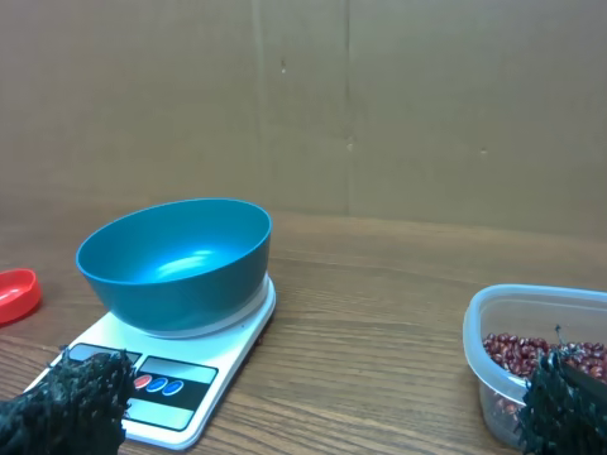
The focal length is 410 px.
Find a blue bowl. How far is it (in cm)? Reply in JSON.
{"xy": [172, 263], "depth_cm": 43.4}
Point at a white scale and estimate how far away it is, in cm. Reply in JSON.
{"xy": [189, 362], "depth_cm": 33.4}
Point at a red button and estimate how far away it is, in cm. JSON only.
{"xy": [143, 379], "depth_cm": 32.2}
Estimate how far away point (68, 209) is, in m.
0.72
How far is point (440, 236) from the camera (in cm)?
57.7
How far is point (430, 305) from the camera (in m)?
0.43
